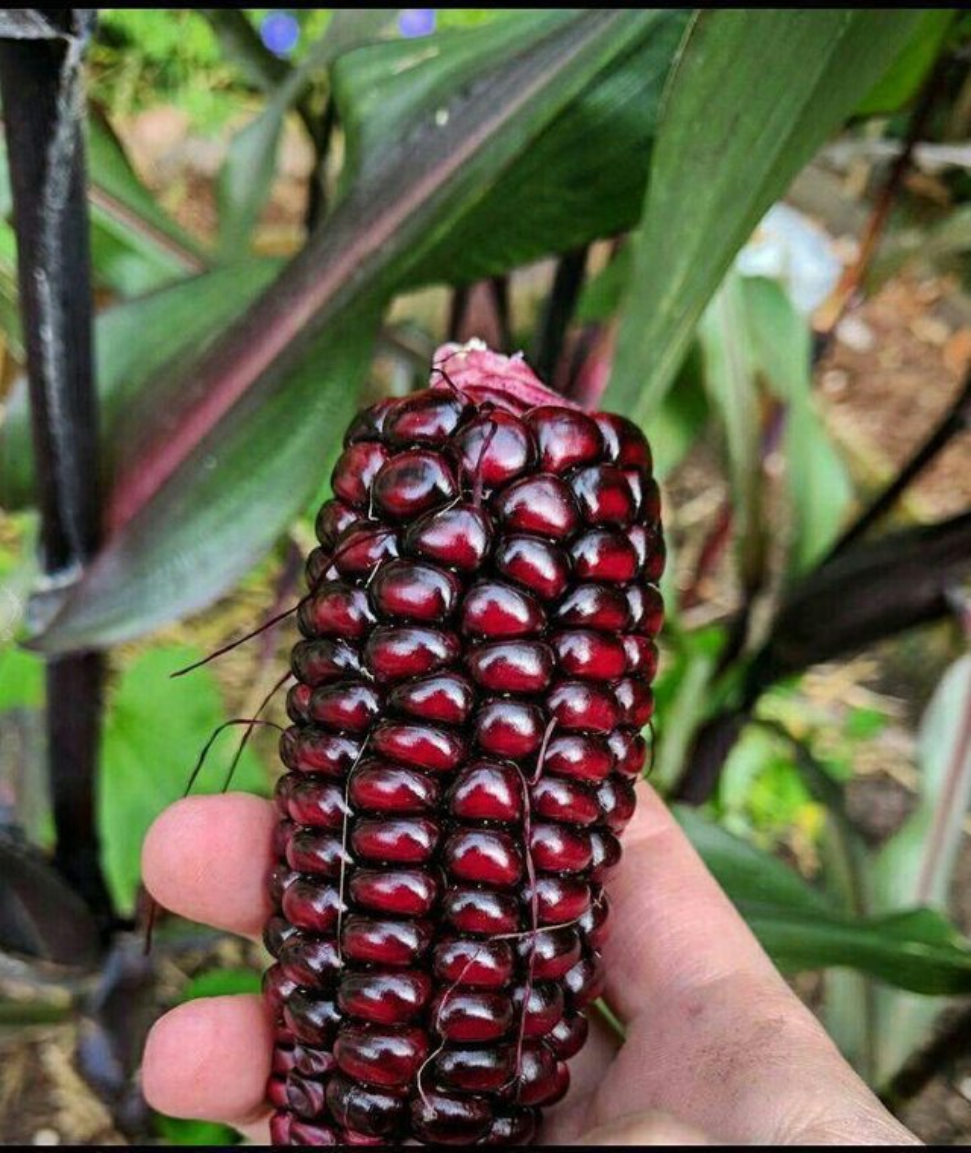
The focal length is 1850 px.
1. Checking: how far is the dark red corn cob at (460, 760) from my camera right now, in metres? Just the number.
0.258
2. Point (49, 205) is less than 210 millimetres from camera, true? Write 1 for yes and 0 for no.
0
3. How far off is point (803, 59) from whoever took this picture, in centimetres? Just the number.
26.8
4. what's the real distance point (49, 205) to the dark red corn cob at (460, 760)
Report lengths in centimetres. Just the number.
10.6
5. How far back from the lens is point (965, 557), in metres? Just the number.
0.338
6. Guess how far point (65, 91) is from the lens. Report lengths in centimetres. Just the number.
27.3
